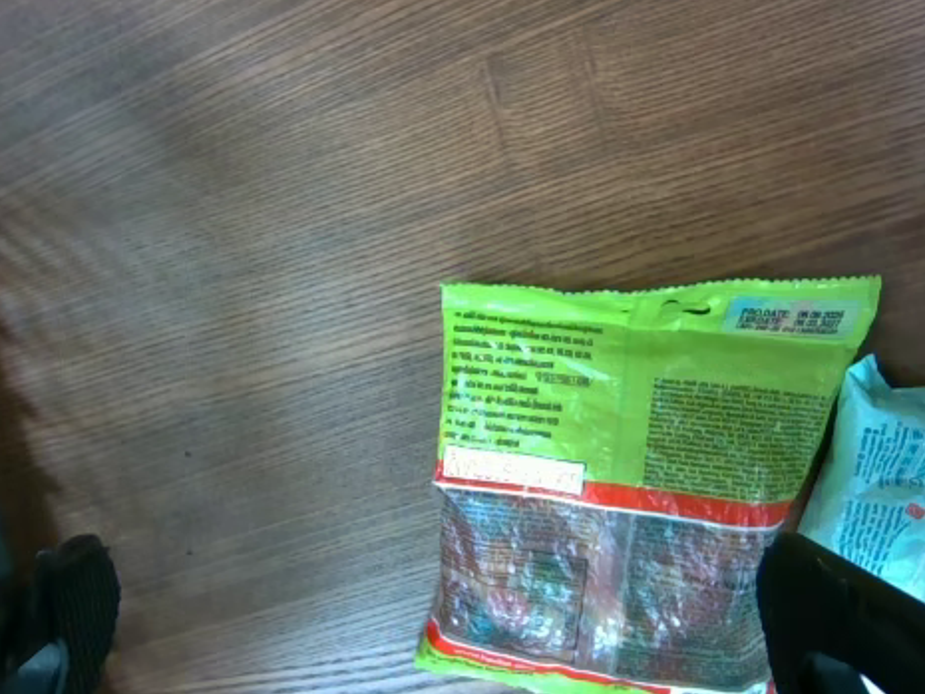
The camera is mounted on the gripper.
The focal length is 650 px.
(1) Does reaching the green snack bag at (641, 400) mean moving the hand left or right?
Solution: In this image, the green snack bag at (641, 400) sits on the gripper's right.
(2) Along the line the hand is pointing, how far ahead of the fingertips does the green snack bag at (641, 400) lie, in millimeters? Roughly is fine.
Solution: The fingertips would come level with the green snack bag at (641, 400) after a forward move of 118 mm.
